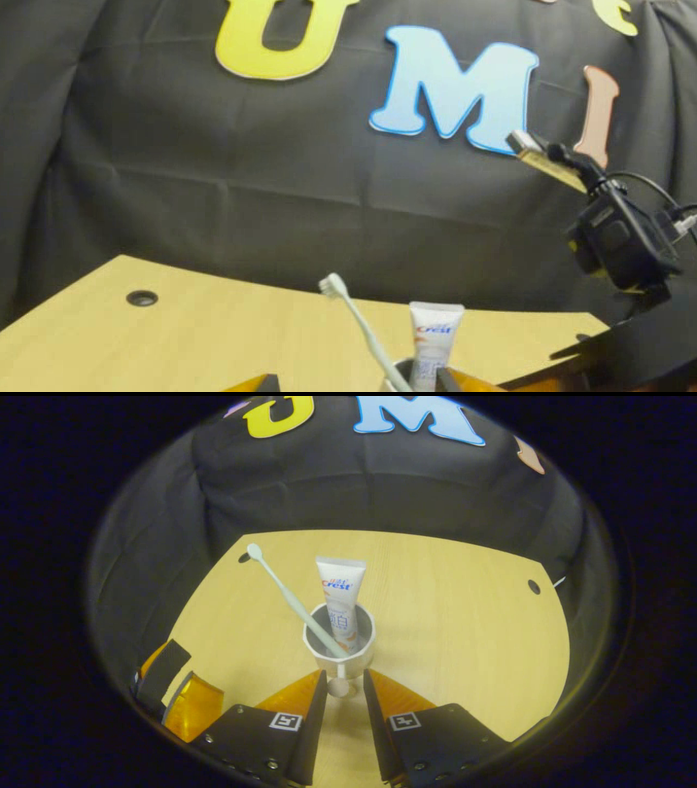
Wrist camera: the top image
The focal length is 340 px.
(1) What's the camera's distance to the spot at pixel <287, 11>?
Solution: ~73.0 centimeters.
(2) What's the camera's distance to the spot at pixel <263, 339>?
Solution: ~44.8 centimeters.
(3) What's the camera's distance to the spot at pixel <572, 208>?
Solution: ~76.4 centimeters.
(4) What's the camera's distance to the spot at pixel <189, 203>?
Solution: ~75.3 centimeters.
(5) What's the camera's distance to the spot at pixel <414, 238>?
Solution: ~77.9 centimeters.
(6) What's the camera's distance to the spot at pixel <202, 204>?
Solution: ~75.4 centimeters.
